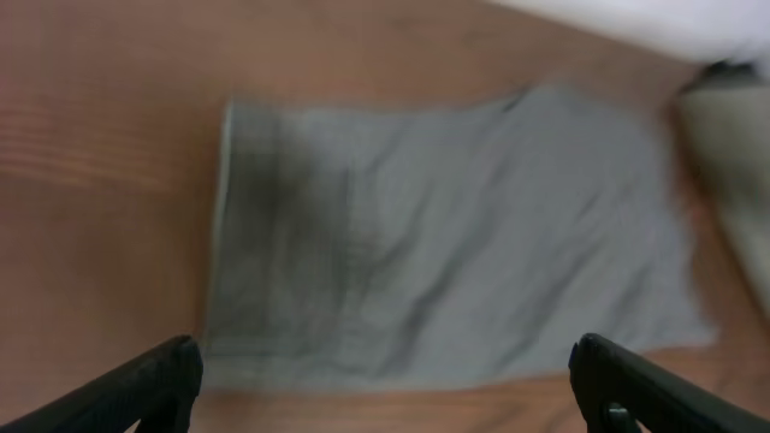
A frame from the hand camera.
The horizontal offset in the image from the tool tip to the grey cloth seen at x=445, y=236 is six centimetres right.
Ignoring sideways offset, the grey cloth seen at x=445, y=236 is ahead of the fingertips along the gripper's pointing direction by twenty-six centimetres.
